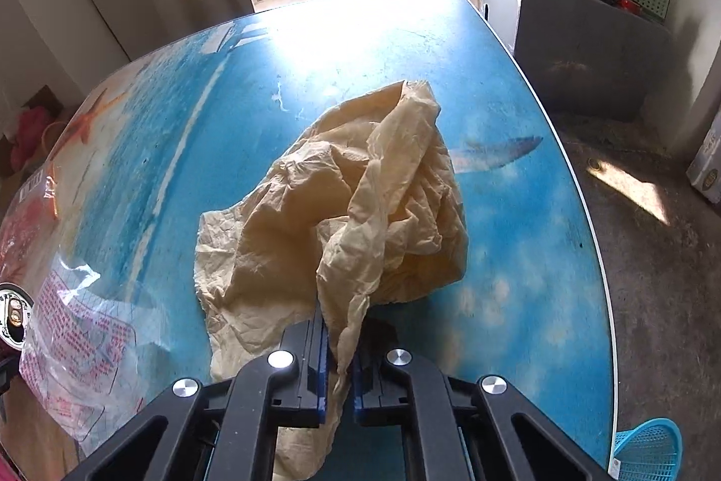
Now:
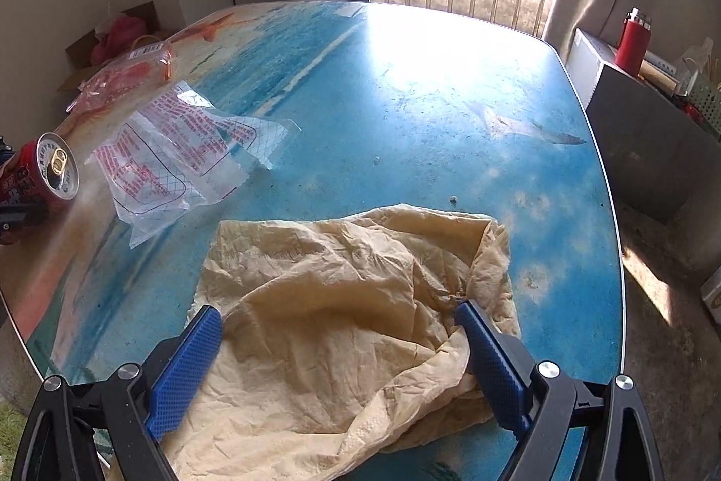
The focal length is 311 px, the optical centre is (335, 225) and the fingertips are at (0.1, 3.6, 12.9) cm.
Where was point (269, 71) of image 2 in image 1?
[136, 183]
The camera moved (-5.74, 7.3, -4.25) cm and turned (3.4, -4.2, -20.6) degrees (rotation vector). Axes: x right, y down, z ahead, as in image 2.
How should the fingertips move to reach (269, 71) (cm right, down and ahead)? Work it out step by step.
Same point in image 1: (136, 183)
Lens distortion: too large to triangulate
Depth: about 25.8 cm
Right of the camera: about -6.2 cm
Down from the camera: about -14.2 cm
From the fingertips = (right, down, depth) - fingertips = (-6.2, -14.2, 25.8) - (0.1, 3.6, 12.9) = (-6.3, -17.8, 12.9) cm
Between the fingers? no
